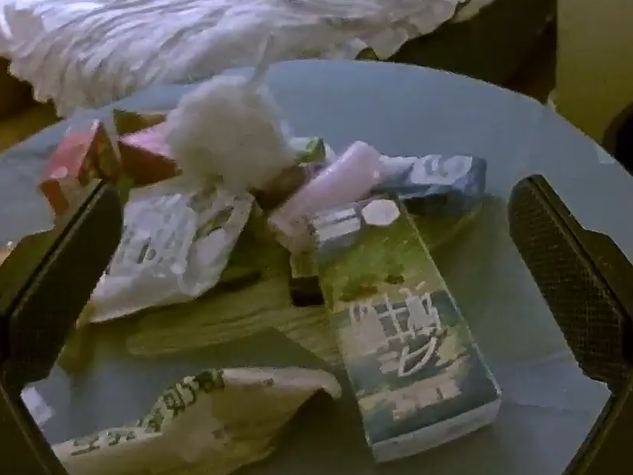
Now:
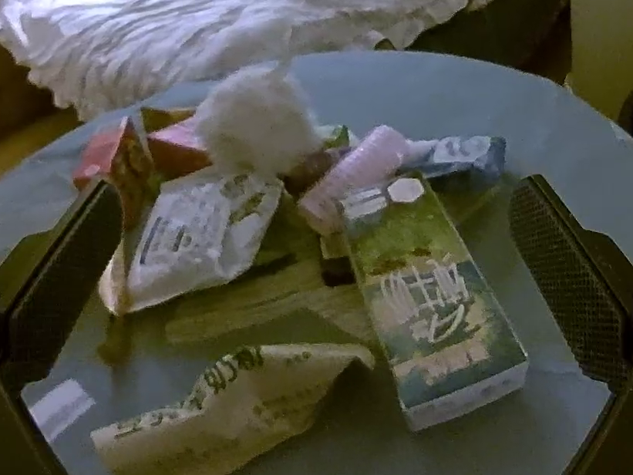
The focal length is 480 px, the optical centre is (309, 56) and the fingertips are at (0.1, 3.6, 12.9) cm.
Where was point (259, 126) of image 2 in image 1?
[230, 137]
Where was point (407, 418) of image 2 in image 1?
[372, 451]
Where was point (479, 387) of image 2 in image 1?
[447, 424]
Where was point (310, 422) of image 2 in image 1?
[271, 449]
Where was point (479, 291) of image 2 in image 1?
[453, 324]
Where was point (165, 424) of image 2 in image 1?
[122, 444]
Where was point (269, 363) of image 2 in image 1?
[230, 387]
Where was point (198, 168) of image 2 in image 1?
[167, 177]
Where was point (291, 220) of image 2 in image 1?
[261, 236]
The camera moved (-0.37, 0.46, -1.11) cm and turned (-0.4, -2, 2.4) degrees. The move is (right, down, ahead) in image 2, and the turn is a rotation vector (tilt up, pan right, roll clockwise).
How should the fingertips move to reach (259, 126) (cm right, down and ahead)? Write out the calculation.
Match in image 1: (230, 137)
Lens distortion: too large to triangulate
Estimated depth: about 26.0 cm
Right of the camera = (x - centre x) * depth / focal length = (259 - 309) * 26.0 / 480 = -2.7 cm
Down from the camera = (y - centre y) * depth / focal length = (126 - 56) * 26.0 / 480 = 3.8 cm
From the fingertips = (right, down, depth) - fingertips = (-2.7, 3.8, 26.0) - (0.1, 3.6, 12.9) = (-2.8, 0.2, 13.1) cm
Between the fingers? no
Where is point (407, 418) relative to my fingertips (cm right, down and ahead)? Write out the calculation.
Match in image 1: (372, 451)
Lens distortion: too large to triangulate
Estimated depth: about 13.7 cm
Right of the camera: about 3.6 cm
Down from the camera: about 13.4 cm
From the fingertips = (right, down, depth) - fingertips = (3.6, 13.4, 13.7) - (0.1, 3.6, 12.9) = (3.5, 9.8, 0.8) cm
Between the fingers? no
